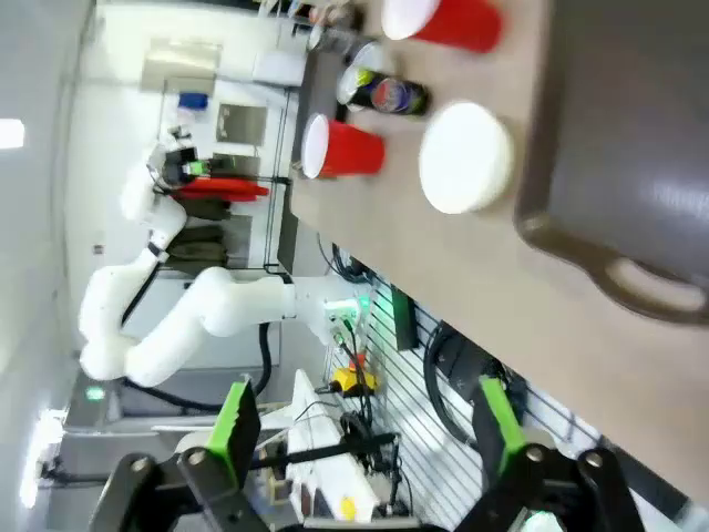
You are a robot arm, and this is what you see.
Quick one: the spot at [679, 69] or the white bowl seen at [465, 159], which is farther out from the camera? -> the white bowl seen at [465, 159]
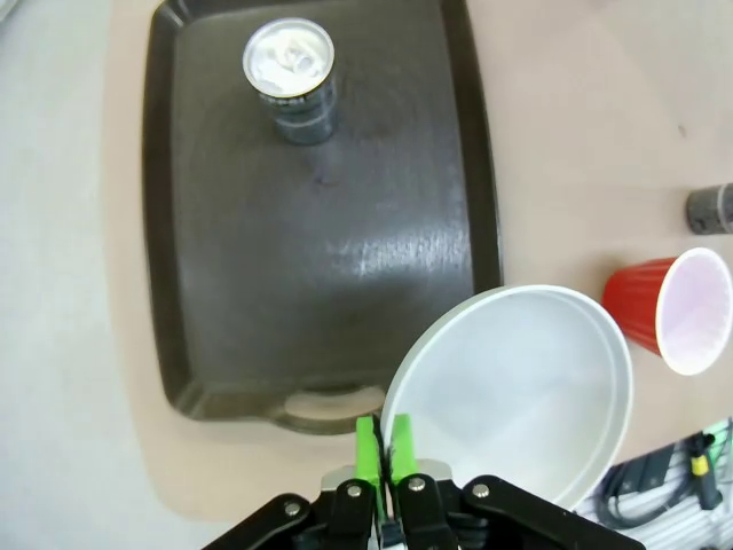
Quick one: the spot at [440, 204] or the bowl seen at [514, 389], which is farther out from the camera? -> the spot at [440, 204]
